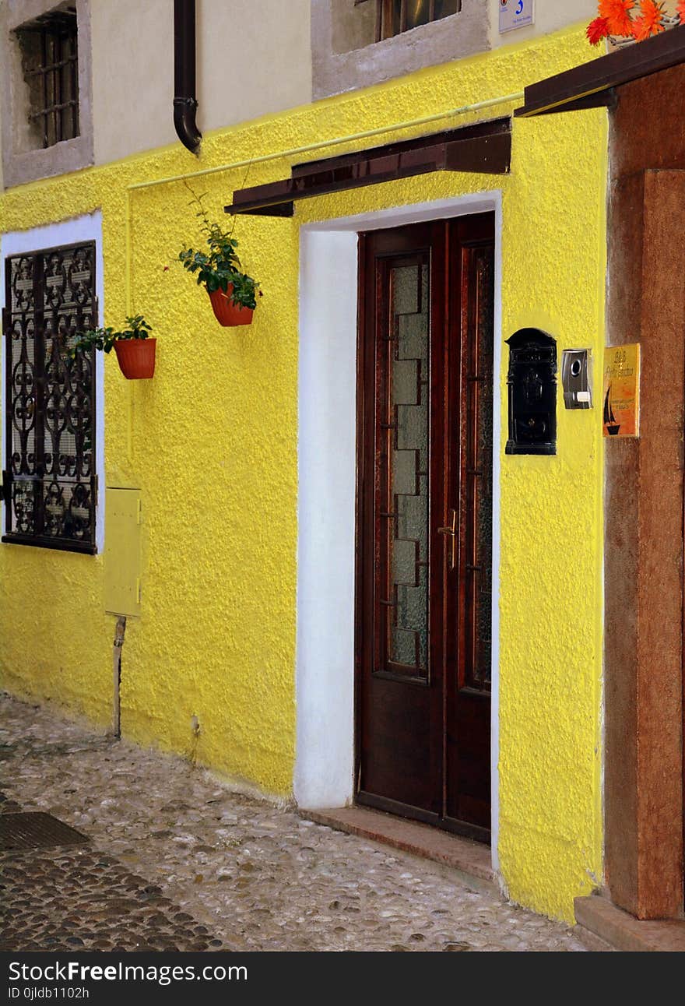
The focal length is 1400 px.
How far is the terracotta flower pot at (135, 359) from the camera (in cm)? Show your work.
Edge pixels: (113, 350), (156, 350)
Physical span ≈ 21.3 cm
Span in pixels = 156 - 113 = 43 px
Distance from the camera = focal length × physical span / span in pixels = 1400 × 21.3 / 43 = 693.5 cm
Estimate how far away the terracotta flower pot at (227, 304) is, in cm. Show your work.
Edge pixels: (228, 285), (243, 326)
Physical span ≈ 19.0 cm
Span in pixels = √((243 - 228)² + (326 - 285)²) = 44 px
Distance from the camera = focal length × physical span / span in pixels = 1400 × 19.0 / 44 = 604.5 cm
